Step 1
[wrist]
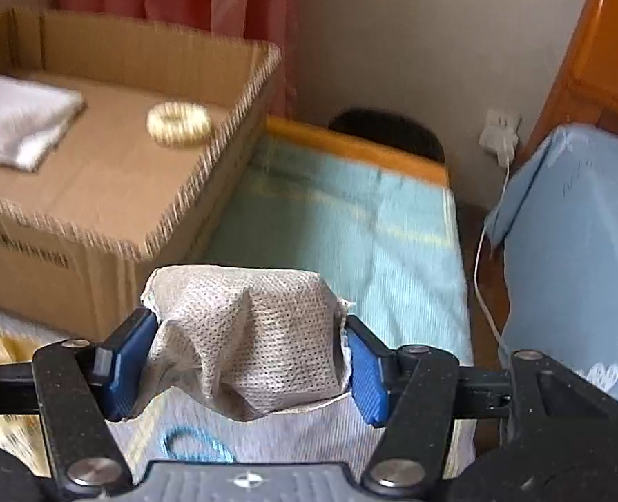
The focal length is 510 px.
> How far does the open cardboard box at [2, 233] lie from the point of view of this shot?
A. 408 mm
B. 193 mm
B
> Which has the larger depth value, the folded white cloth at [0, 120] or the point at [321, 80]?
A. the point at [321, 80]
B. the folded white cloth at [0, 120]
A
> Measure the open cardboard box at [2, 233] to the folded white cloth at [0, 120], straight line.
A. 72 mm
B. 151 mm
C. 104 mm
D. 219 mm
B
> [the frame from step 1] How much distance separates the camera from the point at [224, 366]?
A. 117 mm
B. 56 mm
A
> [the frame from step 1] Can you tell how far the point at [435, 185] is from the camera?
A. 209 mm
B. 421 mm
B
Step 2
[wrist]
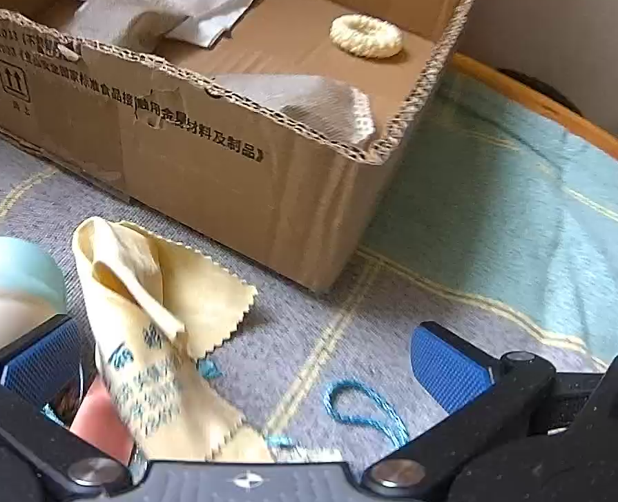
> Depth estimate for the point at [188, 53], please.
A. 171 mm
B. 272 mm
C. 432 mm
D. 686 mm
B
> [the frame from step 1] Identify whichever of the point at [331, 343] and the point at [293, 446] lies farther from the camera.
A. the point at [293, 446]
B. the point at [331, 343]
A
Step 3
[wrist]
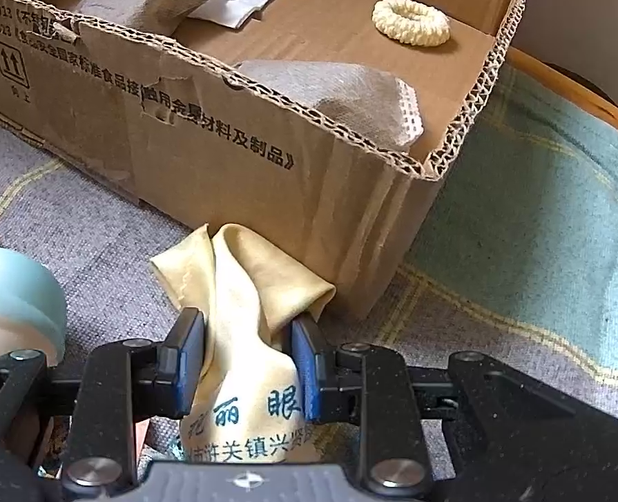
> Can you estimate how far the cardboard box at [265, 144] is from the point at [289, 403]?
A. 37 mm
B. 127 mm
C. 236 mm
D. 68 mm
D
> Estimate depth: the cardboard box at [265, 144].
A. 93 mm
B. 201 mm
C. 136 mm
C
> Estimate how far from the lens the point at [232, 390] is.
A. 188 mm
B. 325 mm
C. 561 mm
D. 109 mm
D
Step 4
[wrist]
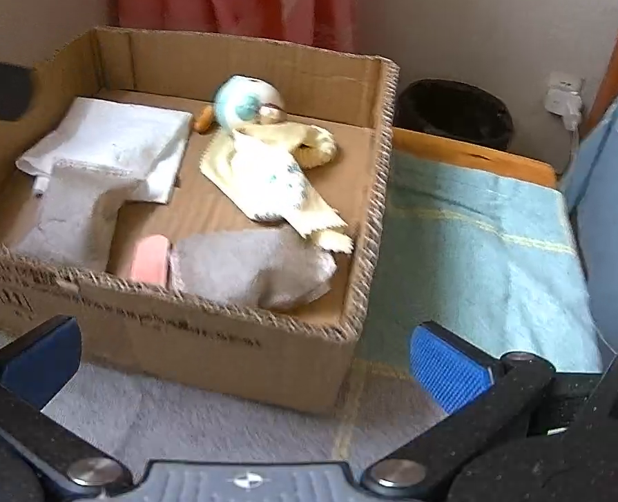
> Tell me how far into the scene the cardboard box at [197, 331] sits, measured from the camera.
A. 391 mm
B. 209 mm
B
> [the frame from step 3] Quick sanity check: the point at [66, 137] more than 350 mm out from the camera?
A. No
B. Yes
A
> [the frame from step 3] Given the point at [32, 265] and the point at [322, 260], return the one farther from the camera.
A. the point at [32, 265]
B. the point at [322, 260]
B
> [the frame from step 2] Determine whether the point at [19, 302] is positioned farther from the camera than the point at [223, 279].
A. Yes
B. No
B
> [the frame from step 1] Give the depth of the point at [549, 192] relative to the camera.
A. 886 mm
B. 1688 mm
A
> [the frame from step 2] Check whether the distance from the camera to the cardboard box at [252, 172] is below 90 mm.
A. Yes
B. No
B
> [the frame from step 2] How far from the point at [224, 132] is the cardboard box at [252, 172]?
17 mm.
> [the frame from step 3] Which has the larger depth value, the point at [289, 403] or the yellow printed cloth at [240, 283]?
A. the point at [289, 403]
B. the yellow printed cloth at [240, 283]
B
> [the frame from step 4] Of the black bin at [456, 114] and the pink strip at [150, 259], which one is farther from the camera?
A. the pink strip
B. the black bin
B
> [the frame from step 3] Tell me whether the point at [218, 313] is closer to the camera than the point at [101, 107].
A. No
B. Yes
B
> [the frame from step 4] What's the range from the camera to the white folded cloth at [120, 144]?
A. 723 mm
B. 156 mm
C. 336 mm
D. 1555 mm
C
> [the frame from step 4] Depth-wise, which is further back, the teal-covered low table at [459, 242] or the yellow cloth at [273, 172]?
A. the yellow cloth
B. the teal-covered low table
B
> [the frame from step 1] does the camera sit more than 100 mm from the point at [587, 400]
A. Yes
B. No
B
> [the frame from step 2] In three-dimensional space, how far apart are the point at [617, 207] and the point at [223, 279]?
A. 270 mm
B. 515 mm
A
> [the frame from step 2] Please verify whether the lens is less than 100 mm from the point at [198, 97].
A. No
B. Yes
A
